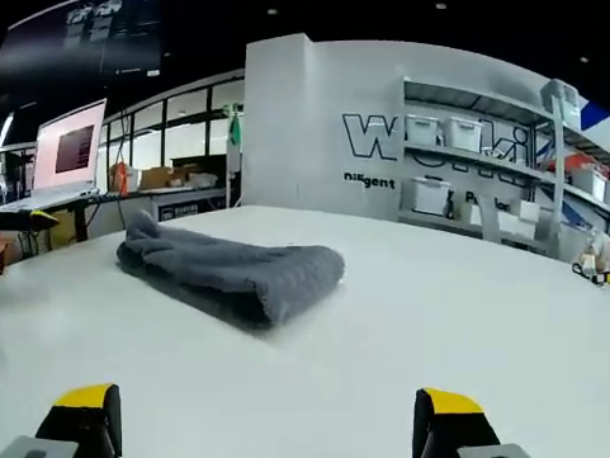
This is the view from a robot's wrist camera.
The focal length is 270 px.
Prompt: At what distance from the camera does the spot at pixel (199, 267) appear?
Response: about 0.301 m

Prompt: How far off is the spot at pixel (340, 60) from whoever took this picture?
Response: about 2.384 m

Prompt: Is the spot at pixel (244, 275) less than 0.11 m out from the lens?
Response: no

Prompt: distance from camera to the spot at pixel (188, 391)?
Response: about 0.156 m

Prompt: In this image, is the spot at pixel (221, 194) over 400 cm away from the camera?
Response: no

